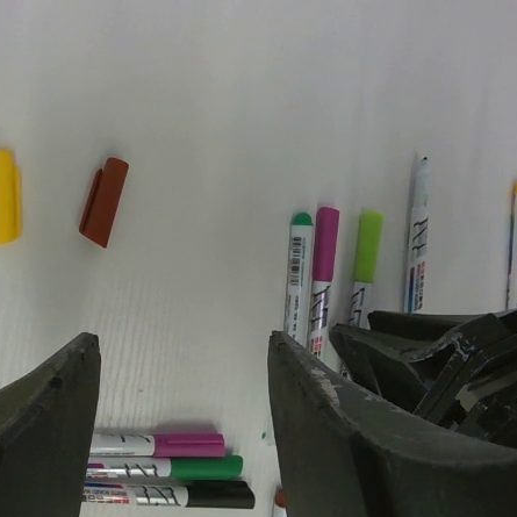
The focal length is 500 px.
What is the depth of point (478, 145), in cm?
32.9
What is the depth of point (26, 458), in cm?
8.0
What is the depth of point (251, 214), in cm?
27.2
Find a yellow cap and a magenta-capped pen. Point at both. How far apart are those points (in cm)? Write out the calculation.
Yellow cap: pixel (1, 167), depth: about 21.9 cm
Magenta-capped pen: pixel (155, 444), depth: about 25.4 cm
Difference across the image: about 14.7 cm
Depth difference = 25.4 - 21.9 = 3.5 cm
Total distance = sqrt(difference across the image^2 + depth difference^2) = sqrt(14.7^2 + 3.5^2) = 15.1 cm
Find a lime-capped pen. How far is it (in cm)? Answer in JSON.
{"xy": [371, 220], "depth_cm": 29.4}
